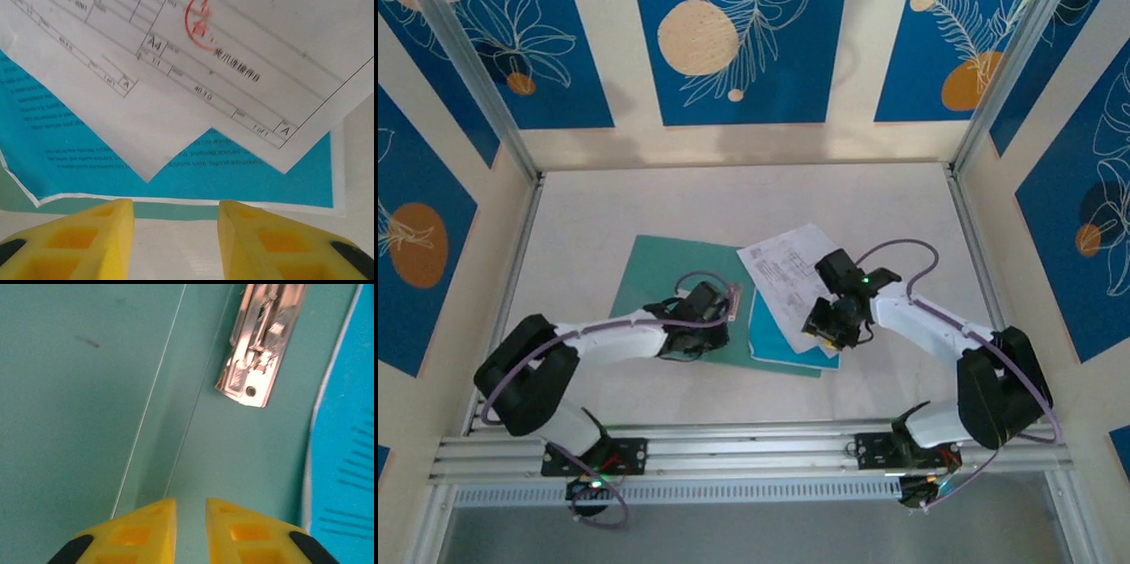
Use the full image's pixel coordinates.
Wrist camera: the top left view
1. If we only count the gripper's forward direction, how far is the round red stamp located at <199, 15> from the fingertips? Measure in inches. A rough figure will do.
2
